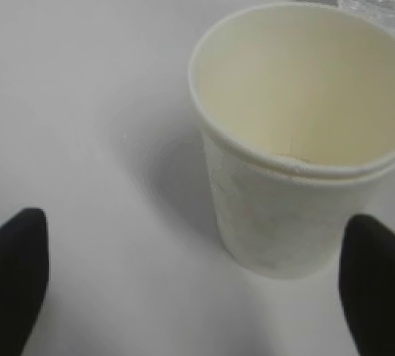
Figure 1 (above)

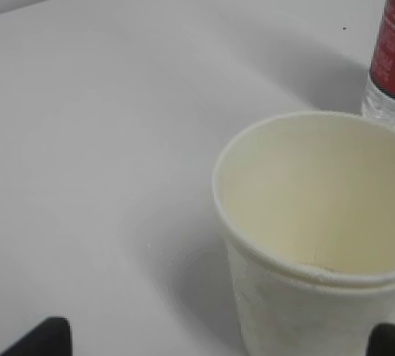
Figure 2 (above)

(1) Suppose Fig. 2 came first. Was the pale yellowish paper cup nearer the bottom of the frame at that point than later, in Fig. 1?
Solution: Yes
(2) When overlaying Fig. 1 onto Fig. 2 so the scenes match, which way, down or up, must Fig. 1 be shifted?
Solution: Down
